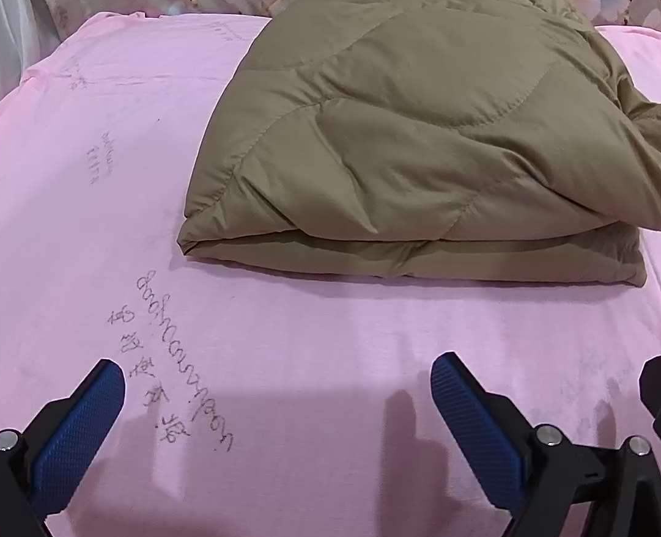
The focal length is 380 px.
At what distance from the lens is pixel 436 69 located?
134 millimetres

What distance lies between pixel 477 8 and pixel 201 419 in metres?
0.238

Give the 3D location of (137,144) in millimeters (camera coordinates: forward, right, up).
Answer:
(288, -168, 110)

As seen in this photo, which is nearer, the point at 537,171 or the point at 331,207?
the point at 537,171

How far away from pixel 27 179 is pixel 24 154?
60 mm

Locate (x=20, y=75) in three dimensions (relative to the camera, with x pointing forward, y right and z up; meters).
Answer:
(0.391, -0.489, 0.313)

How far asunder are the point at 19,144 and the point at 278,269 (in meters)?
0.388

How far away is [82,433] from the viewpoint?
0.240 feet

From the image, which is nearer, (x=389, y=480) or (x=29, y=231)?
(x=389, y=480)

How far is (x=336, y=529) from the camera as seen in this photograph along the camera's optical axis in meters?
0.104

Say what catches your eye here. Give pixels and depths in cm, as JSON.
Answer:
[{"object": "pink sheet", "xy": [31, 194], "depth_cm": 25.9}, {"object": "olive-brown quilted jacket", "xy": [435, 127], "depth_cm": 13.1}]

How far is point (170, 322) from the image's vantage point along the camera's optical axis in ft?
0.537

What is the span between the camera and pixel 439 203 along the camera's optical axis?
0.439 feet

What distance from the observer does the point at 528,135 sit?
117 mm

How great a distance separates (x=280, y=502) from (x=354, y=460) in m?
0.030

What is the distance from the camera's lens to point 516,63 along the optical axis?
0.414ft

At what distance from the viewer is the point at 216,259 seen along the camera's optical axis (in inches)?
7.39

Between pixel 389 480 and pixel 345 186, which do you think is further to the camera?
pixel 345 186
